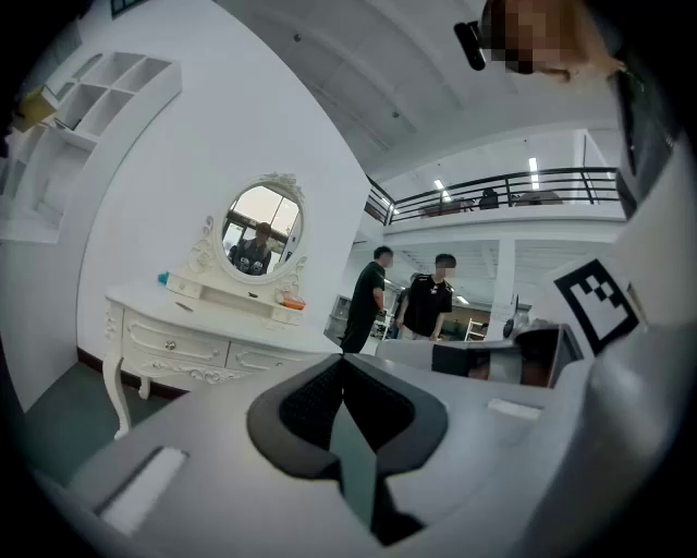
### From the camera, how far is the spot at pixel (266, 378)? [mm] Answer in a sentence.
The camera's distance to the spot at pixel (266, 378) comes out to 71mm.

### Depth estimate for the spot at pixel (442, 170), please. [mm] Answer in a sentence.
Measured from the camera, the spot at pixel (442, 170) is 3770mm away.

### Determine whether the spot at pixel (282, 204) or the spot at pixel (230, 320) is closer to the camera. Answer in a sentence.
Depth-wise, of the spot at pixel (282, 204) and the spot at pixel (230, 320), the nearer is the spot at pixel (230, 320).

### Range to the spot at pixel (417, 174)? [mm] Answer in a sentence.
Along the camera's viewing axis, the spot at pixel (417, 174) is 4180mm out.

### What's the camera depth reading for the spot at pixel (464, 147)? [mm] Answer in a sentence.
The distance from the camera to the spot at pixel (464, 147) is 2525mm.

### How far does the spot at pixel (296, 170) lie from the point of view of this shot? [mm] Answer in a sentence.
The depth of the spot at pixel (296, 170) is 925mm.

